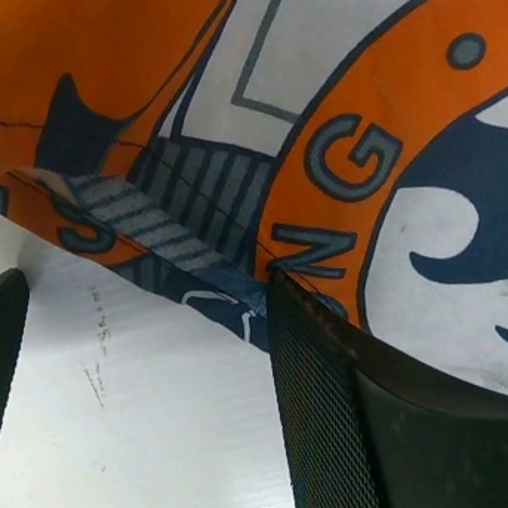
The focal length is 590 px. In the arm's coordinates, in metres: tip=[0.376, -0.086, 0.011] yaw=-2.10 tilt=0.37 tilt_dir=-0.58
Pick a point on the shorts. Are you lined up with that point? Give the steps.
Shorts: pixel (62, 2)
Going straight down, the gripper lands at: (156, 274)
Gap right in the image ≈ -0.011 m
Gap up in the image ≈ 0.074 m
Image right, in the arm's axes = (cos(yaw), sin(yaw)) = (cos(-2.10), sin(-2.10)) = (-0.505, -0.863)
Image up, in the arm's axes = (-sin(yaw), cos(yaw)) = (0.863, -0.505)
Move = gap right * image right + gap up * image up = -0.011 * (-0.505, -0.863) + 0.074 * (0.863, -0.505) = (0.069, -0.028) m
Target = tip + move = (0.376, -0.086) + (0.069, -0.028) = (0.445, -0.114) m
Distance to move = sqrt(0.069^2 + (-0.028)^2) = 0.074 m
Lined up (within 0.02 m)? 0.074 >= 0.02, so no
